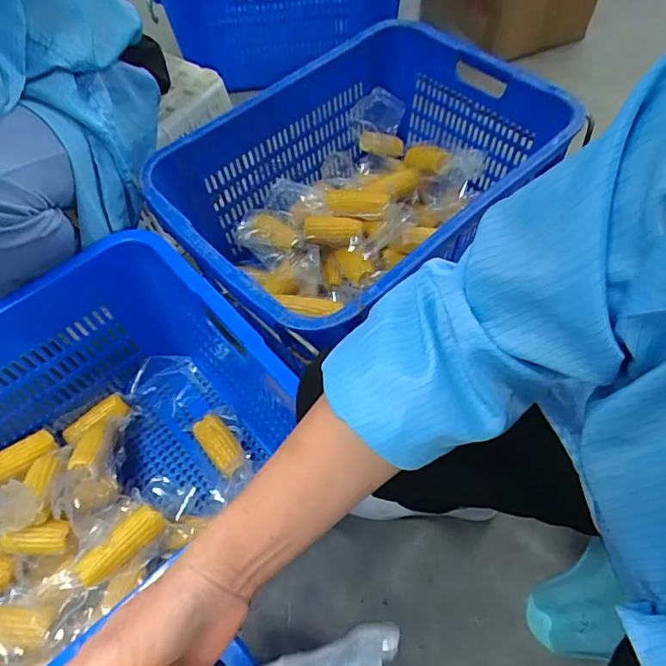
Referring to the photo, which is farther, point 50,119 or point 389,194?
point 389,194

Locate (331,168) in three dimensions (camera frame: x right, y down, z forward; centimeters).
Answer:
(-0.3, -34.9, 105.2)

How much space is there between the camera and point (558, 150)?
751 millimetres

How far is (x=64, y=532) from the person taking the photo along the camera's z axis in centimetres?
66.5

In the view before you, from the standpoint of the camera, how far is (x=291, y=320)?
597 mm

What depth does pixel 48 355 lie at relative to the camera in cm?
71.6

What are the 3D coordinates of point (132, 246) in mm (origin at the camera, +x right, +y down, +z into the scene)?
(-271, -117, 670)

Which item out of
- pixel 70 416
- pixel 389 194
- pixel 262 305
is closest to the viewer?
pixel 262 305

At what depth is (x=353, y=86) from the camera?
97.5 cm

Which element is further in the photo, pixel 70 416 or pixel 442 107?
pixel 442 107

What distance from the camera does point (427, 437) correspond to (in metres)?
0.321

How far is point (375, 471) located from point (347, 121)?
2.936 ft

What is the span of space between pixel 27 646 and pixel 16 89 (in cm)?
67.2

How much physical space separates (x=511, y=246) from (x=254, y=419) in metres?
0.618

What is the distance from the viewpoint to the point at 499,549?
73.5 centimetres

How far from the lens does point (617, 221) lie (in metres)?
0.226

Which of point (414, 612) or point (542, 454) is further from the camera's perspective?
point (414, 612)

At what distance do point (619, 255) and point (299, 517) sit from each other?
0.232 meters

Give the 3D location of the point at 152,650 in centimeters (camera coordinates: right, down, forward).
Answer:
(-9.4, 16.5, 25.8)

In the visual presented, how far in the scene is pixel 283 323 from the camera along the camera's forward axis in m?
0.597

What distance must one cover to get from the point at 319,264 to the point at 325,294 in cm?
6.5

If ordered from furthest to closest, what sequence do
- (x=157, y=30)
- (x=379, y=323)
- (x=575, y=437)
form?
(x=157, y=30) → (x=575, y=437) → (x=379, y=323)

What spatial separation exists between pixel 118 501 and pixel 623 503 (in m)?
0.681
